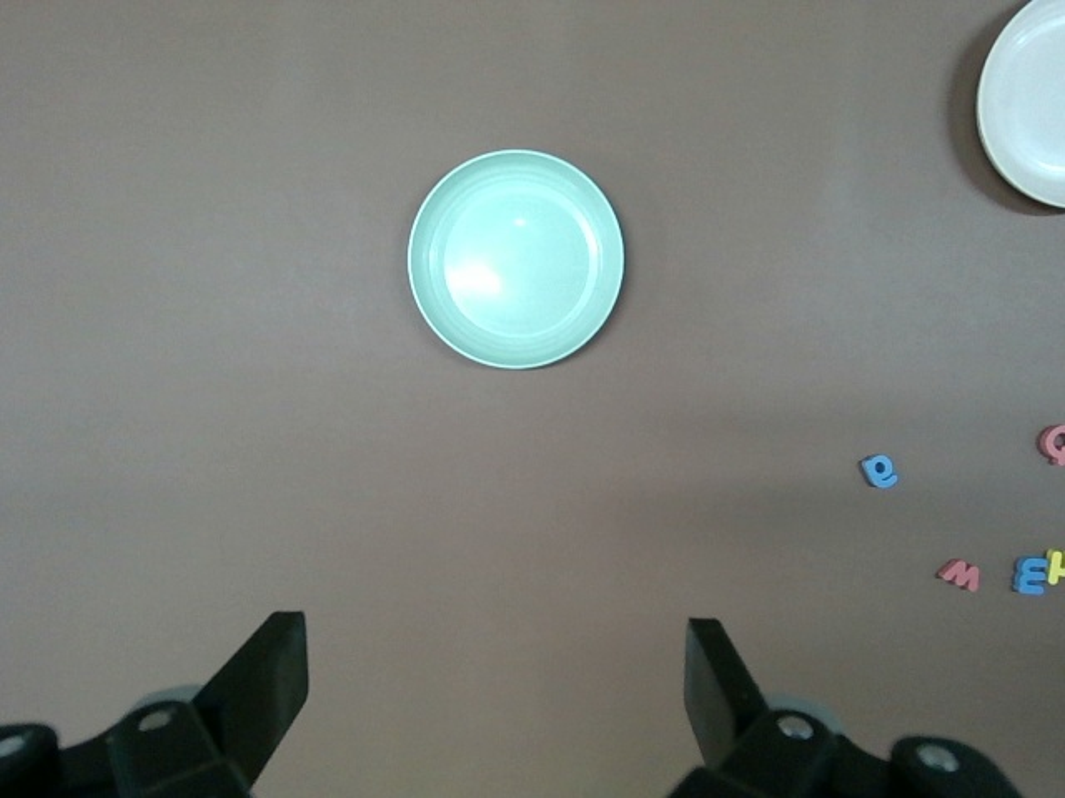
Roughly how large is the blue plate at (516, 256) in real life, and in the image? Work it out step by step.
Physical span: about 19.8 cm
Opposite edges: (515, 150), (515, 368)
Span in pixels = 368 - 150 = 218 px
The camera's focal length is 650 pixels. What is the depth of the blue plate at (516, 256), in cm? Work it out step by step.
Depth = focal length * physical span / span in pixels = 650 * 19.8 / 218 = 59.0 cm
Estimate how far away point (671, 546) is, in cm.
64.4
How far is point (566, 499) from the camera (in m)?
0.642
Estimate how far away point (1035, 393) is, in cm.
62.1
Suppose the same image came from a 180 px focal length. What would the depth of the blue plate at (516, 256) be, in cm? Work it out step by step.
Depth = focal length * physical span / span in pixels = 180 * 19.8 / 218 = 16.3 cm
